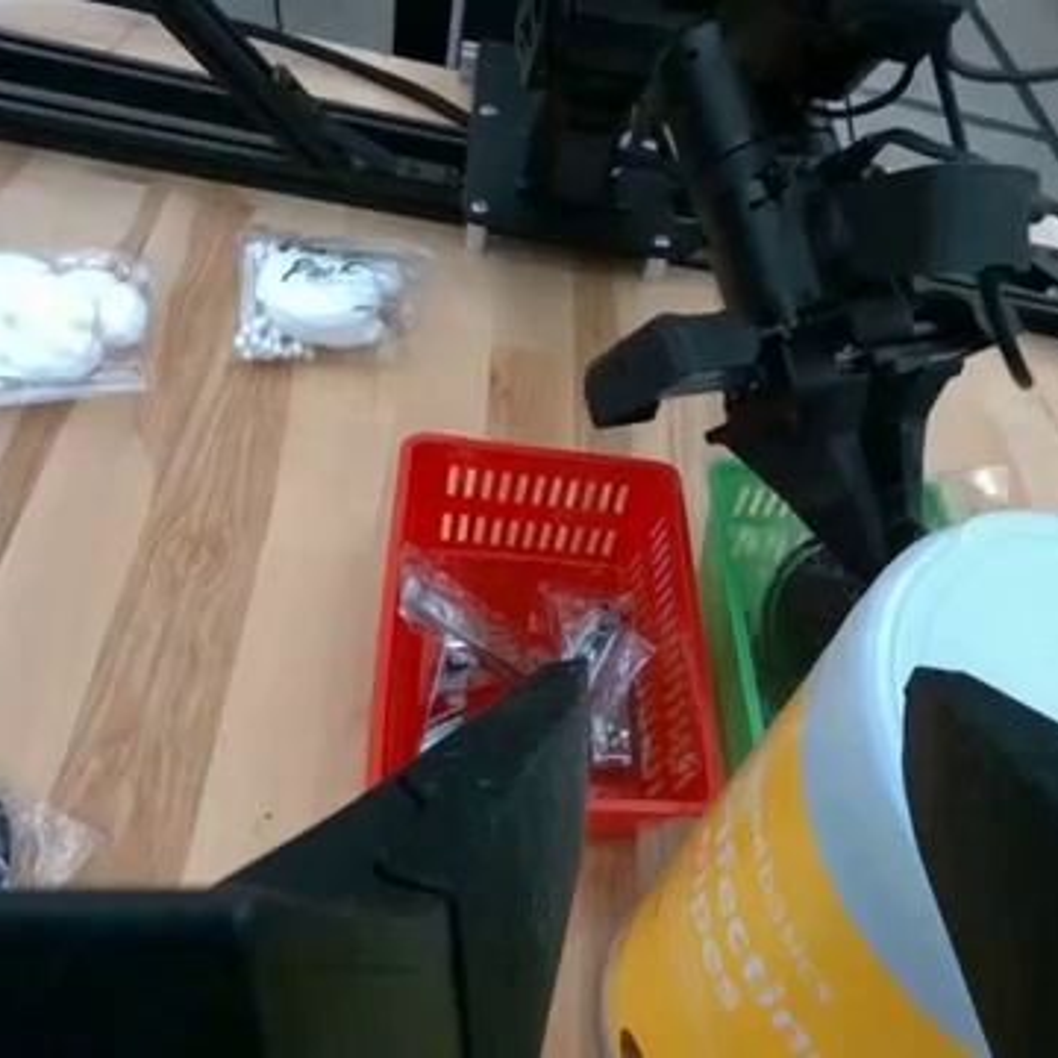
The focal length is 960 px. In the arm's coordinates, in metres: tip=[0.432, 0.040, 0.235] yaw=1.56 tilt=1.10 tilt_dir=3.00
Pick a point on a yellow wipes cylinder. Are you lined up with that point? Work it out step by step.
Yellow wipes cylinder: at (783, 956)
Where the gripper would land, going straight down: below the picture
Offset right in the picture ≈ 0.039 m
Offset up in the picture ≈ 0.003 m
Picture right, in the arm's axes = (cos(yaw), sin(yaw)) = (cos(1.56), sin(1.56)) = (0.011, 1.000)
Picture up, in the arm's axes = (-sin(yaw), cos(yaw)) = (-1.000, 0.011)
Move = offset right × picture right + offset up × picture up = 0.039 × (0.011, 1.000) + 0.003 × (-1.000, 0.011) = (-0.003, 0.039) m
New position = tip + move = (0.432, 0.040) + (-0.003, 0.039) = (0.429, 0.079) m
Distance to move = √((-0.003)² + 0.039²) = 0.039 m
Lined up (within 0.02 m)? 0.039 ≥ 0.02, so no
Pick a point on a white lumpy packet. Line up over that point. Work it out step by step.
White lumpy packet: at (39, 321)
Where the gripper would land, going straight down: below the picture
Offset right in the picture ≈ -0.229 m
Offset up in the picture ≈ 0.276 m
Picture right, in the arm's axes = (cos(yaw), sin(yaw)) = (cos(1.56), sin(1.56)) = (0.011, 1.000)
Picture up, in the arm's axes = (-sin(yaw), cos(yaw)) = (-1.000, 0.011)
Move = offset right × picture right + offset up × picture up = -0.229 × (0.011, 1.000) + 0.276 × (-1.000, 0.011) = (-0.279, -0.226) m
New position = tip + move = (0.432, 0.040) + (-0.279, -0.226) = (0.153, -0.186) m
Distance to move = √((-0.279)² + (-0.226)²) = 0.359 m
Already lined up (within 0.02 m)? 0.359 ≥ 0.02, so no
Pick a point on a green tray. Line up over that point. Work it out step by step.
Green tray: at (756, 530)
Where the gripper would land, going straight down: below the picture
Offset right in the picture ≈ 0.089 m
Offset up in the picture ≈ 0.224 m
Picture right, in the arm's axes = (cos(yaw), sin(yaw)) = (cos(1.56), sin(1.56)) = (0.011, 1.000)
Picture up, in the arm's axes = (-sin(yaw), cos(yaw)) = (-1.000, 0.011)
Move = offset right × picture right + offset up × picture up = 0.089 × (0.011, 1.000) + 0.224 × (-1.000, 0.011) = (-0.223, 0.091) m
New position = tip + move = (0.432, 0.040) + (-0.223, 0.091) = (0.209, 0.131) m
Distance to move = √((-0.223)² + 0.091²) = 0.241 m
Already lined up (within 0.02 m)? 0.241 ≥ 0.02, so no
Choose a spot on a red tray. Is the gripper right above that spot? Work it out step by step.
Red tray: at (533, 518)
Where the gripper would land, going straight down: below the picture
Offset right in the picture ≈ -0.009 m
Offset up in the picture ≈ 0.214 m
Picture right, in the arm's axes = (cos(yaw), sin(yaw)) = (cos(1.56), sin(1.56)) = (0.011, 1.000)
Picture up, in the arm's axes = (-sin(yaw), cos(yaw)) = (-1.000, 0.011)
Move = offset right × picture right + offset up × picture up = -0.009 × (0.011, 1.000) + 0.214 × (-1.000, 0.011) = (-0.214, -0.007) m
New position = tip + move = (0.432, 0.040) + (-0.214, -0.007) = (0.218, 0.033) m
Distance to move = √((-0.214)² + (-0.007)²) = 0.214 m
Lined up (within 0.02 m)? 0.214 ≥ 0.02, so no
